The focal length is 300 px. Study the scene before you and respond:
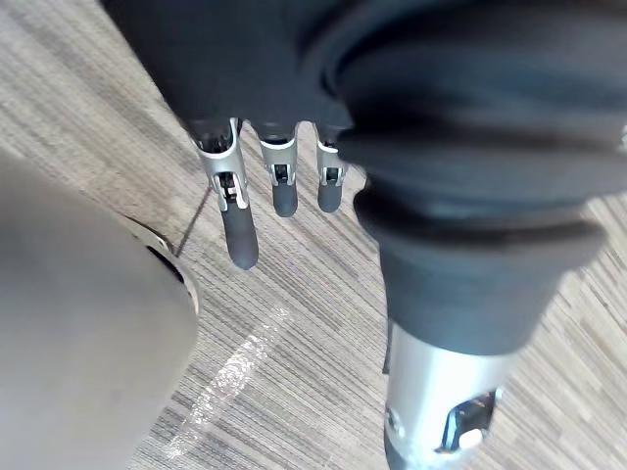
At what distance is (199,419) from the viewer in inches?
21.55

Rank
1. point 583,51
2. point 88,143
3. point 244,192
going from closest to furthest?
point 583,51, point 244,192, point 88,143

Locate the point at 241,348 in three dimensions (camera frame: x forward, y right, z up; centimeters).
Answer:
(57.5, -15.4, -19.8)

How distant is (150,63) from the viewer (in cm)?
7.4

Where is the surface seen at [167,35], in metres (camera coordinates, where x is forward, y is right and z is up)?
(0.065, -0.034, 0.046)

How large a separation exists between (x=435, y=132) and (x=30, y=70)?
2.214 feet

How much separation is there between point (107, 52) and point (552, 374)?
131.2cm

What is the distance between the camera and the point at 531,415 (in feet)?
2.78

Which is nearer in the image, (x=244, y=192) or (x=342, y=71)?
(x=342, y=71)

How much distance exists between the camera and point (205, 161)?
12.2cm

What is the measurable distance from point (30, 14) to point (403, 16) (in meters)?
0.71

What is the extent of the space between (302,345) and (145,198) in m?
0.40

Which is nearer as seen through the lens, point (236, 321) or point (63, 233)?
point (63, 233)

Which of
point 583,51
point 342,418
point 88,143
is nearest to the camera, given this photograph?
point 583,51

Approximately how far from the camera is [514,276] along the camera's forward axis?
6.1cm

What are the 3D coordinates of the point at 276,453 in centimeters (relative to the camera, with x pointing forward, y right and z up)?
(59.5, -8.9, -41.5)

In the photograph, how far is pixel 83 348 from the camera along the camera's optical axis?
0.16m

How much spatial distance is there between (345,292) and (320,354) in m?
0.14

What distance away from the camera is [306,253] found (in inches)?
24.41

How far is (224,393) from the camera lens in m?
0.56

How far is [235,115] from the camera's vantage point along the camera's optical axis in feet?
0.29

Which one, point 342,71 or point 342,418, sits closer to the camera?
point 342,71

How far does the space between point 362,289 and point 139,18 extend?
2.081 ft
